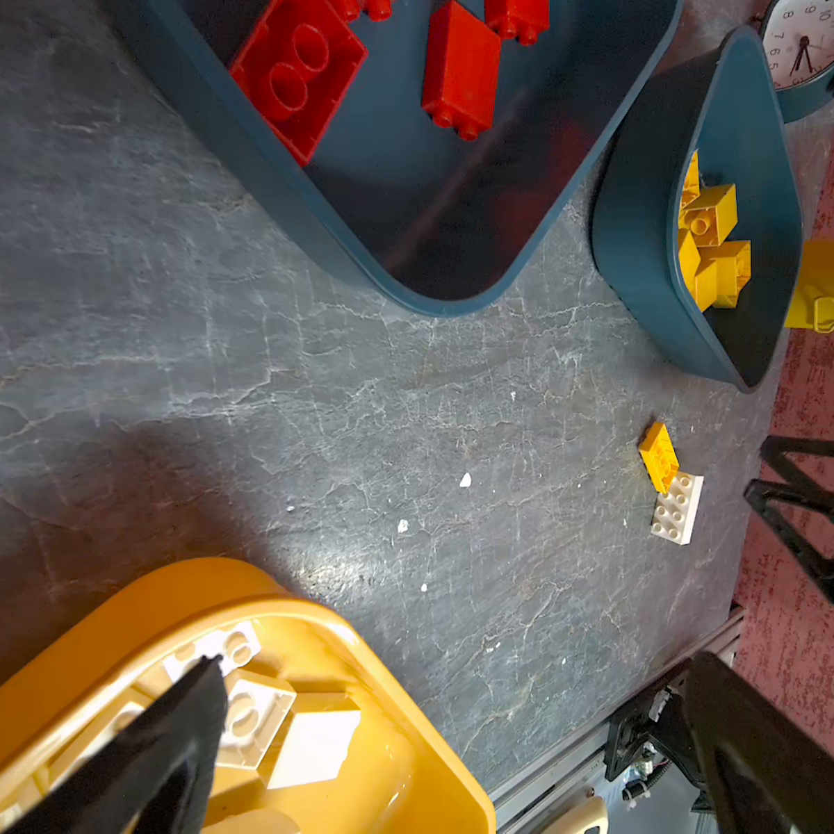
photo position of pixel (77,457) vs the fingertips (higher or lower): higher
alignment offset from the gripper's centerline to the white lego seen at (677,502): 218 mm right, 186 mm down
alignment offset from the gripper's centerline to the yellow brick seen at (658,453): 187 mm right, 132 mm down
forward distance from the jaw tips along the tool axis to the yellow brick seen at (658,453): 300 mm
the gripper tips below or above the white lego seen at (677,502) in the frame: below
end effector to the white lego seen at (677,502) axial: 304 mm
